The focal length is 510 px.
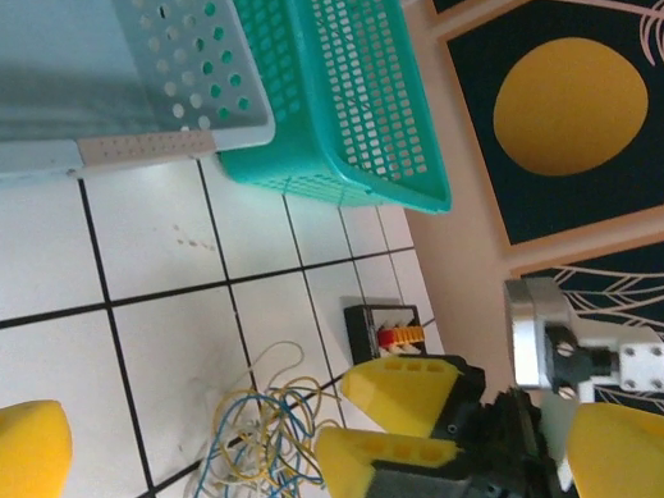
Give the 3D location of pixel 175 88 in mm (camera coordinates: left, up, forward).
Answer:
(100, 103, 318)

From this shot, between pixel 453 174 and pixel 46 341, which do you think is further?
pixel 453 174

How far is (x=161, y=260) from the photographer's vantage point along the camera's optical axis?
0.31 m

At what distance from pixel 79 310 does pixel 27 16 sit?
163 millimetres

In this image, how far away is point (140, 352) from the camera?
276 mm

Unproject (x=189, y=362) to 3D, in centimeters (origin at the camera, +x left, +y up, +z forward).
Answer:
(8.6, -6.9, 30.5)

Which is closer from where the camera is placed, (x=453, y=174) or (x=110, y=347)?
(x=110, y=347)

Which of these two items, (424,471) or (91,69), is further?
(91,69)

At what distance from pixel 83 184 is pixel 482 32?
0.62 meters

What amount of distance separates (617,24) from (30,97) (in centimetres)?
66.9

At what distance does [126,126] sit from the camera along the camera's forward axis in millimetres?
304

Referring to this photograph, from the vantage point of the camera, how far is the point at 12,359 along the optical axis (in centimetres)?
21.7

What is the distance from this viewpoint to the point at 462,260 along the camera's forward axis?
2.427 feet

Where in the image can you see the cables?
(253, 451)

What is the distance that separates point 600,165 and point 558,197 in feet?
0.21

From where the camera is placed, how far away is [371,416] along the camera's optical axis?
290 mm

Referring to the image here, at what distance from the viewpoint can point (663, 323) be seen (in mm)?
635

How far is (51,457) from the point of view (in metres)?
0.09
